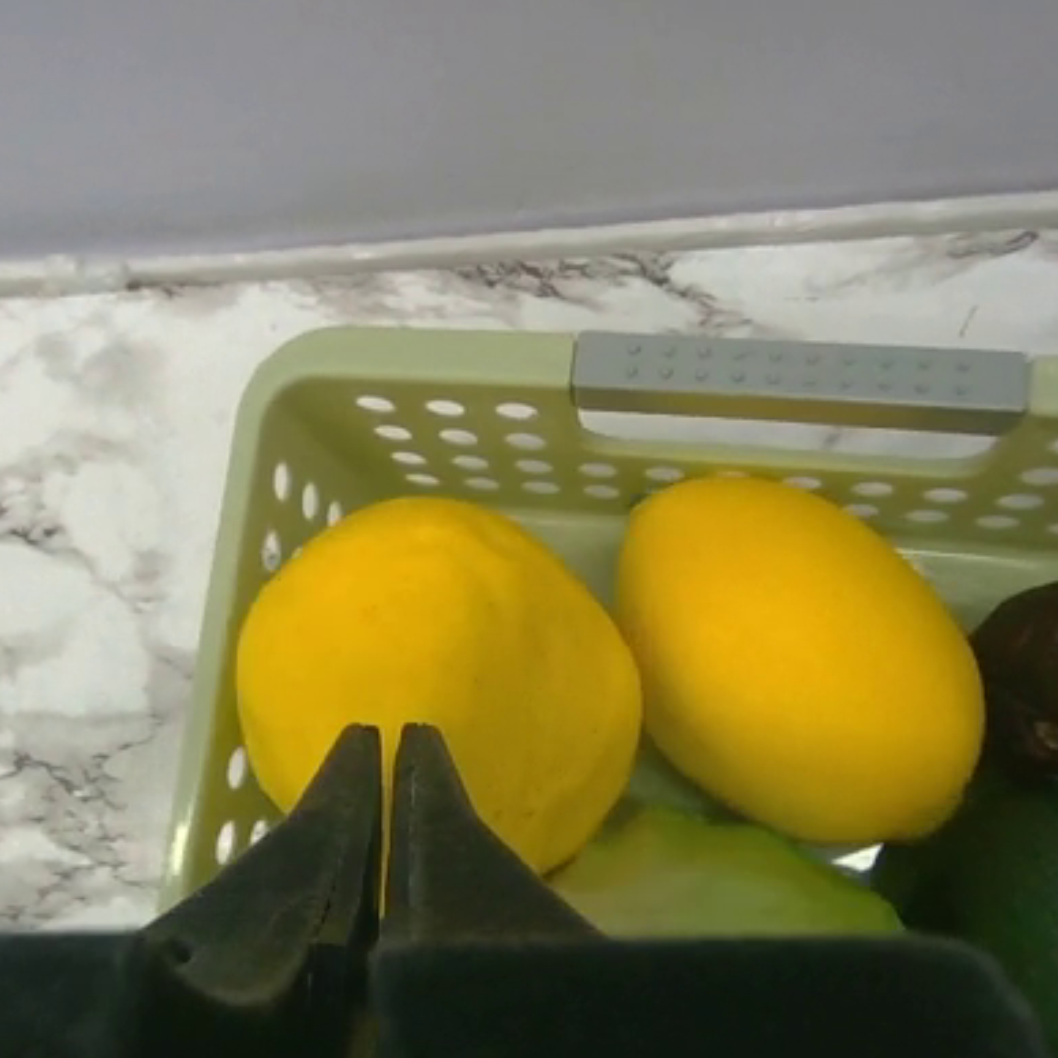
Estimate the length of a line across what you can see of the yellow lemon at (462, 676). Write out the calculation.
True span ~ 7.5 cm
Opposite edges: (245, 624), (639, 720)
Apparent span = sqrt((639 - 245)**2 + (720 - 624)**2) = 406 px
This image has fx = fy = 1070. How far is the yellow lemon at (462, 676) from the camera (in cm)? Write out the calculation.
Depth = focal length * true span / apparent span = 1070 * 7.5 / 406 = 19.8 cm
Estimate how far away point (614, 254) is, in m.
0.293
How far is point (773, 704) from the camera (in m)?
0.203
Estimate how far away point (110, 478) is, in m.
0.313
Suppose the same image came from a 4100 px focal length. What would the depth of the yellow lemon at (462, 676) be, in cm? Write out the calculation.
Depth = focal length * true span / apparent span = 4100 * 7.5 / 406 = 75.7 cm
